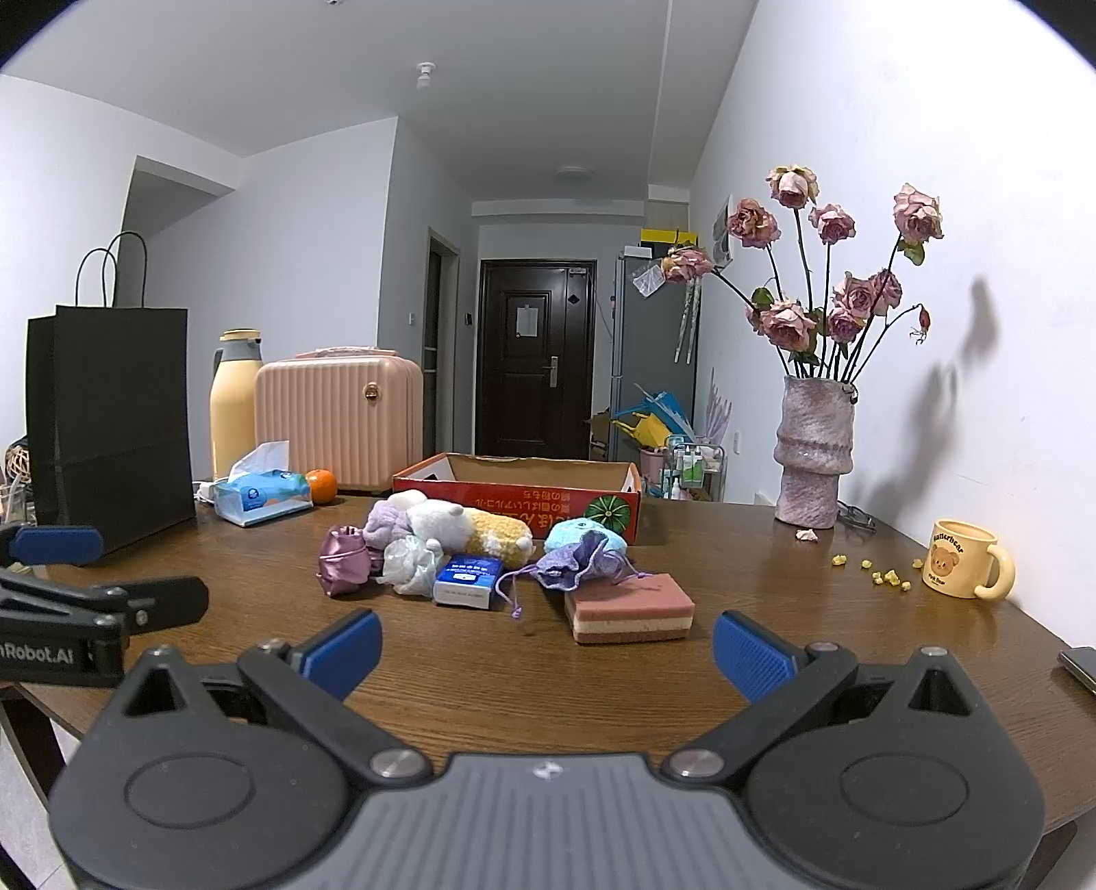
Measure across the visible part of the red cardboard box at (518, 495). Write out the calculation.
Actual span ≈ 31.9 cm
Opposite edges: (394, 488), (639, 503)
Apparent span = √((639 - 394)² + (503 - 488)²) = 245 px
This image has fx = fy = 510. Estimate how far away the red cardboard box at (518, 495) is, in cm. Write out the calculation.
Depth = focal length × actual span / apparent span = 510 × 31.9 / 245 = 66.4 cm
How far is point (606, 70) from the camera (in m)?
2.052
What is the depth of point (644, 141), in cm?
293.0
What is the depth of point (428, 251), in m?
3.550
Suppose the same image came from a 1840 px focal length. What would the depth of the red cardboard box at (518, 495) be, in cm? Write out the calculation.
Depth = focal length × actual span / apparent span = 1840 × 31.9 / 245 = 239.6 cm
